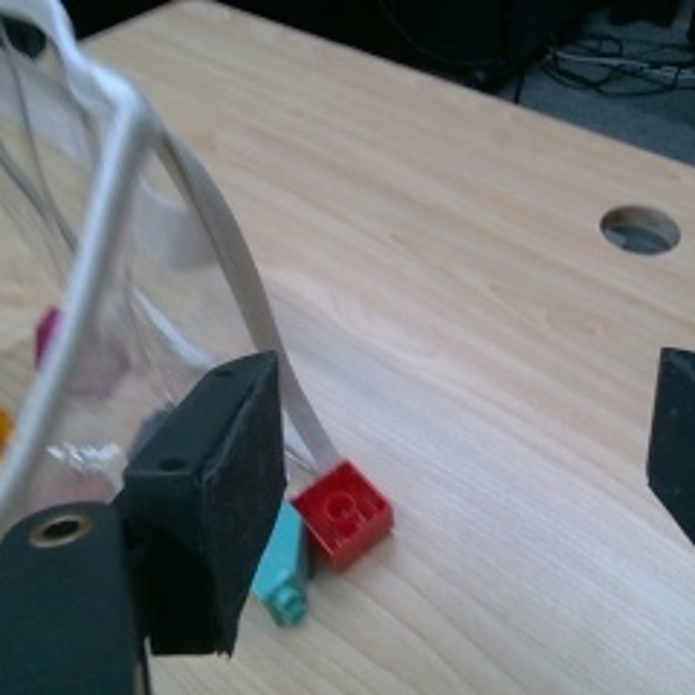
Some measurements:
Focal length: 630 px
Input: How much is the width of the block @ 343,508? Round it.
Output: roughly 3 centimetres
